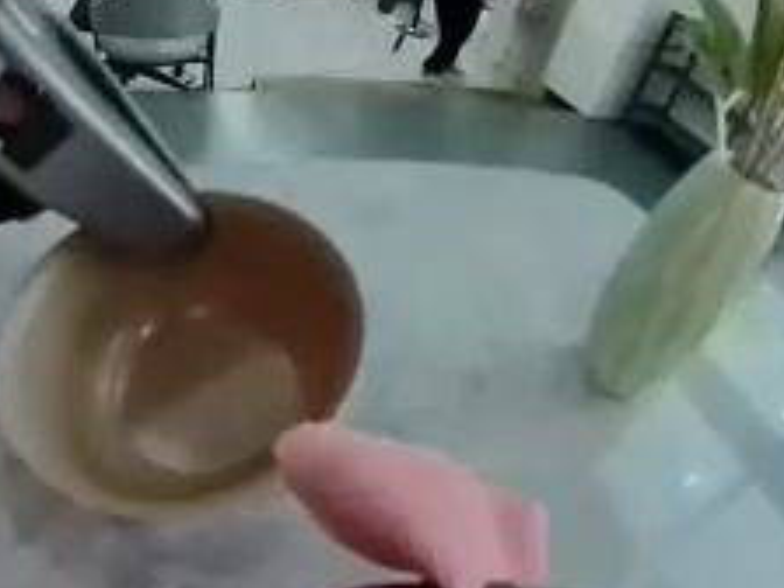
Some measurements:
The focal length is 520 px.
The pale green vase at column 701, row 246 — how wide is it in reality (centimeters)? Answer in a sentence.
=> The real-world width of the pale green vase at column 701, row 246 is close to 4.7 centimeters.
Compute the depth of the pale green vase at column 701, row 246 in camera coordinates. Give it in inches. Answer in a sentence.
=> The distance between the lens and the pale green vase at column 701, row 246 is 7.4 inches.
